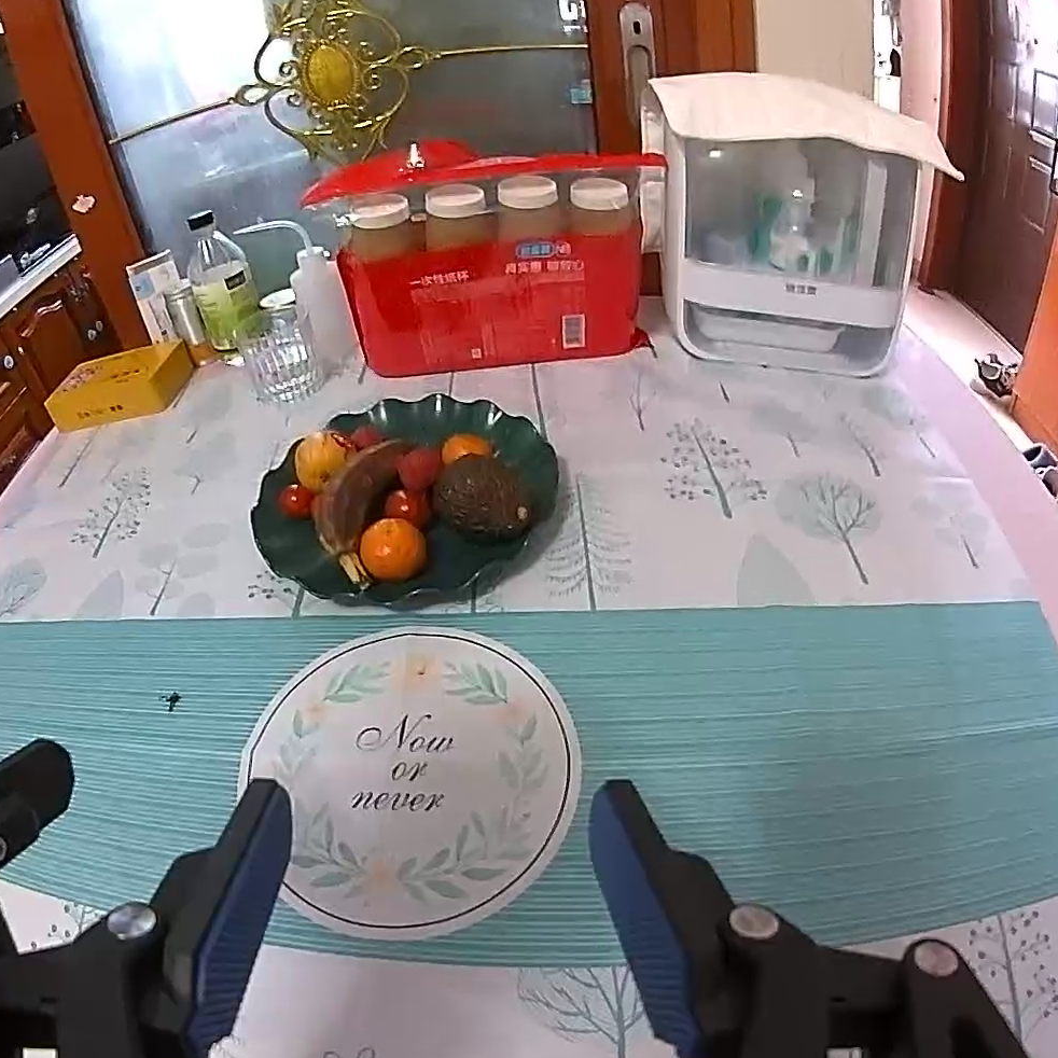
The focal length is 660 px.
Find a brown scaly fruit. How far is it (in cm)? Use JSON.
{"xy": [476, 495], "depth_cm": 43.7}
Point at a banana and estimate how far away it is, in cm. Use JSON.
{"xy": [362, 479], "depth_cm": 47.8}
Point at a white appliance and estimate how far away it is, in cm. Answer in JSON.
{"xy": [788, 217], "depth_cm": 47.2}
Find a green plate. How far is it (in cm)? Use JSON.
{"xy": [290, 547], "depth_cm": 49.2}
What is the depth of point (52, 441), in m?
0.728
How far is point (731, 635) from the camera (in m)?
0.400
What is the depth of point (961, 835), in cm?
28.2
